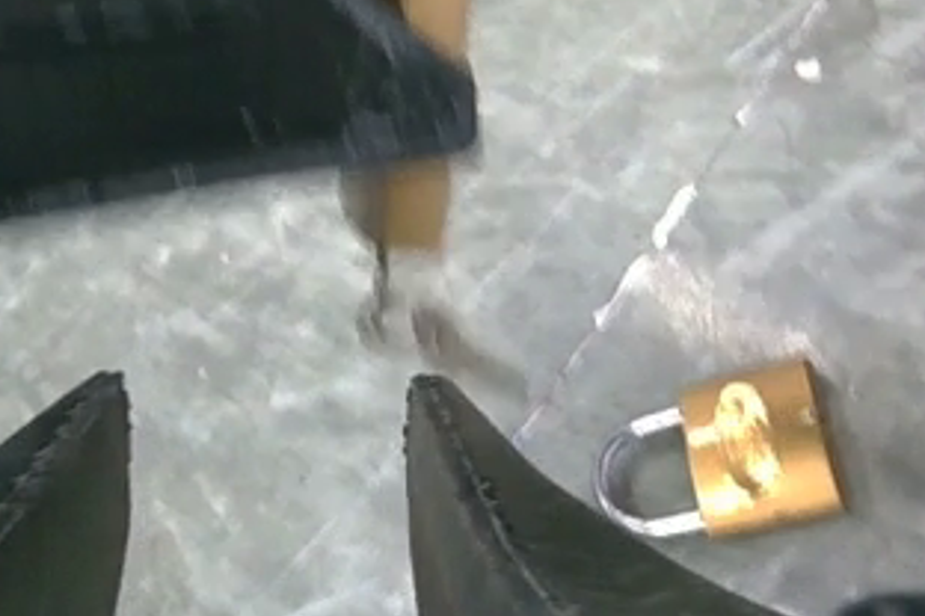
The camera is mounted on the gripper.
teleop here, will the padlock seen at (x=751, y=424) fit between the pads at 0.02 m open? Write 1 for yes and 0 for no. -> 0
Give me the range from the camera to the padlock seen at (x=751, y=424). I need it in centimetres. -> I'd estimate 26.6 cm.
